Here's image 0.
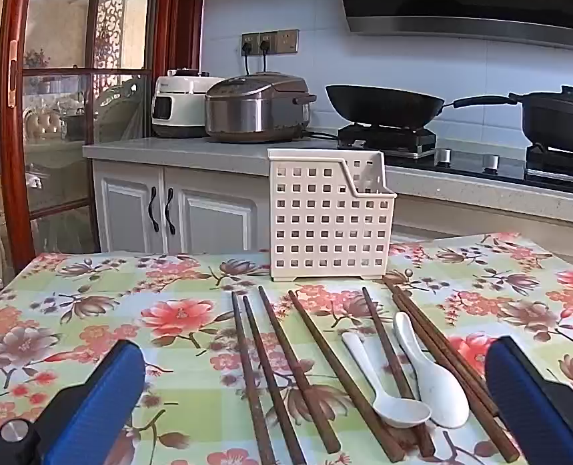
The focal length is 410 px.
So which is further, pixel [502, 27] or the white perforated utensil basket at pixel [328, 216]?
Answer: pixel [502, 27]
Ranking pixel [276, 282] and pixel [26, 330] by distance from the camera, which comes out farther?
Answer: pixel [276, 282]
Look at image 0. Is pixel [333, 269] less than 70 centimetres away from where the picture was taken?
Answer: yes
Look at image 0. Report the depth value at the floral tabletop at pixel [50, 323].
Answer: 36.6 centimetres
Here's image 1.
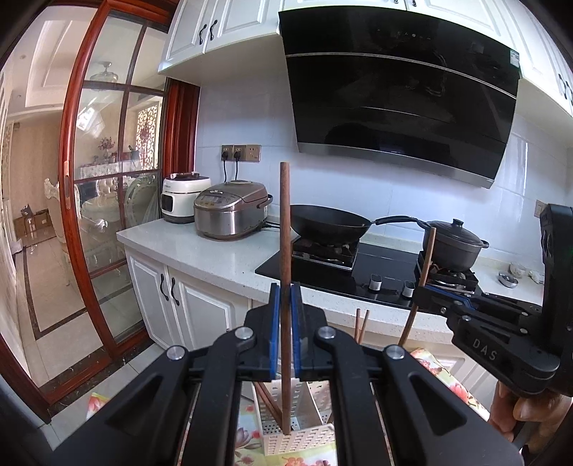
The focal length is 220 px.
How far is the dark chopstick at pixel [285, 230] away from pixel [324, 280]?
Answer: 52.0 centimetres
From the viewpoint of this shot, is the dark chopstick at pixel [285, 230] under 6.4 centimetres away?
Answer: no
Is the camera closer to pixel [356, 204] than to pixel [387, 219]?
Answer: no
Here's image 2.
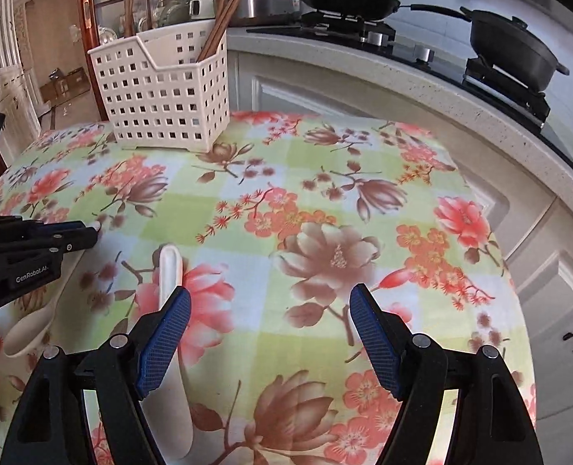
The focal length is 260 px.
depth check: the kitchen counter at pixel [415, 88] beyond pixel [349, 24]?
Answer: no
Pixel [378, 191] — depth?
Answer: 24.3 centimetres
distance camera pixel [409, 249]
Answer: 19.9 centimetres
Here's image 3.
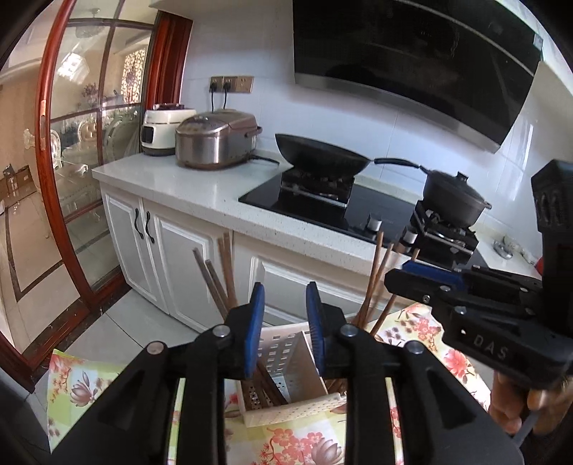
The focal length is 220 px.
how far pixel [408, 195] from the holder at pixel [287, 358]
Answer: 86.4 centimetres
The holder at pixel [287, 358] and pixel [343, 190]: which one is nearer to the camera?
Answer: the holder at pixel [287, 358]
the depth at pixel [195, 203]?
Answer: 51.7 centimetres
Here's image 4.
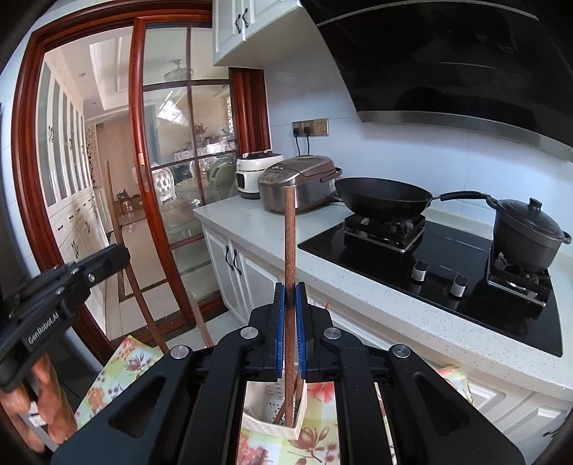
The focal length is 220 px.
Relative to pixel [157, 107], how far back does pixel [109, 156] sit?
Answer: 256.0 centimetres
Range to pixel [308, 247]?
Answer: 62.5 centimetres
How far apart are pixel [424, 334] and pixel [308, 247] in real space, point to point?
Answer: 39.2 centimetres
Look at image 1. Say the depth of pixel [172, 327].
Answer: 87.7 centimetres
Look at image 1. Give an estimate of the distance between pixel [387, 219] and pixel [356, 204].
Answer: 25.6 centimetres
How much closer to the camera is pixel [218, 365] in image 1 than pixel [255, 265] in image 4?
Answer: 74.7 centimetres
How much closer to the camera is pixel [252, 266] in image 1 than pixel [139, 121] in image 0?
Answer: 97.8 centimetres
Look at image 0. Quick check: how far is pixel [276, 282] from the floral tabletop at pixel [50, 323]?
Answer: 26.1 centimetres
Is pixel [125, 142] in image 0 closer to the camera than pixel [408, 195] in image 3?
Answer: no
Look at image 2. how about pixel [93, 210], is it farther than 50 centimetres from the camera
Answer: no
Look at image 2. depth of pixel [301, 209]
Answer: 22.1 centimetres
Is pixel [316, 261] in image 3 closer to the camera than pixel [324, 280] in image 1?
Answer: yes
